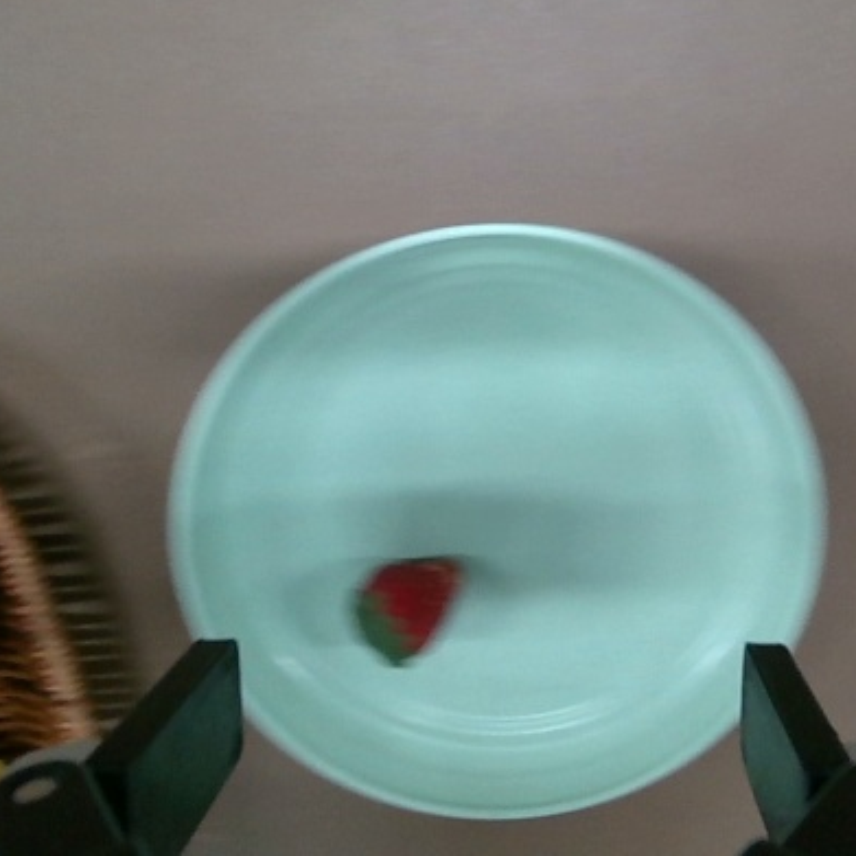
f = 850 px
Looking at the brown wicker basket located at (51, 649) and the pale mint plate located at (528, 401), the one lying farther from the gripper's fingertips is the brown wicker basket.
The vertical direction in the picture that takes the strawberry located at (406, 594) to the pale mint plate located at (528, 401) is up.
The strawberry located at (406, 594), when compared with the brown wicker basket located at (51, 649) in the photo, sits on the right.
